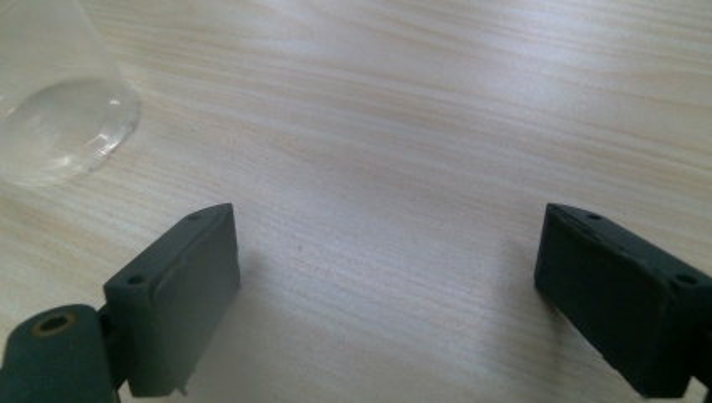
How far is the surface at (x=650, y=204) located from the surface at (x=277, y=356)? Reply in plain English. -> The actual distance between the surface at (x=650, y=204) and the surface at (x=277, y=356) is close to 0.125 metres.
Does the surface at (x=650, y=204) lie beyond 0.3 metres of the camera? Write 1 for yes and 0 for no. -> 0
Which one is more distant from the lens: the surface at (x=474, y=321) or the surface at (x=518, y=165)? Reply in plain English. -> Comparing the surface at (x=518, y=165) and the surface at (x=474, y=321), the more distant object is the surface at (x=518, y=165).
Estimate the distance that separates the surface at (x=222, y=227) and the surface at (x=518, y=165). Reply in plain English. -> The direct distance between the surface at (x=222, y=227) and the surface at (x=518, y=165) works out to 0.097 metres.
